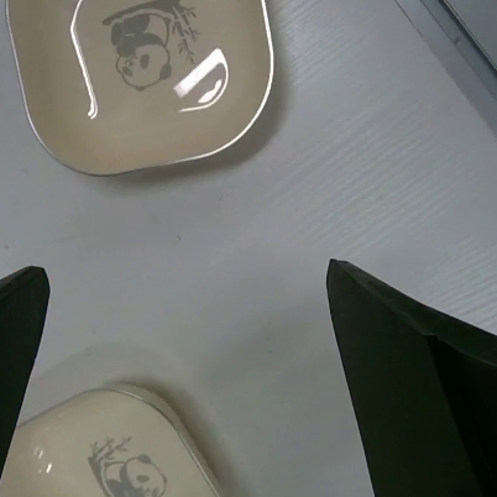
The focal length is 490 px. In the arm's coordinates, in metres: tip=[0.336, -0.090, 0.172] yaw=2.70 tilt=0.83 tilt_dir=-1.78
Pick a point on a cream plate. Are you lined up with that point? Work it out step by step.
Cream plate: at (140, 29)
Spot straight below the gripper: (257, 226)
Offset right in the picture: about -0.068 m
Offset up in the picture: about 0.118 m
Picture right, in the arm's axes = (cos(yaw), sin(yaw)) = (cos(2.70), sin(2.70)) = (-0.904, 0.427)
Picture up, in the arm's axes = (-sin(yaw), cos(yaw)) = (-0.427, -0.904)
Move = offset right * picture right + offset up * picture up = -0.068 * (-0.904, 0.427) + 0.118 * (-0.427, -0.904) = (0.011, -0.136) m
Target = tip + move = (0.336, -0.090) + (0.011, -0.136) = (0.347, -0.226) m
Length of the move = sqrt(0.011^2 + (-0.136)^2) = 0.136 m
Lined up (within 0.02 m)? 0.136 >= 0.02, so no
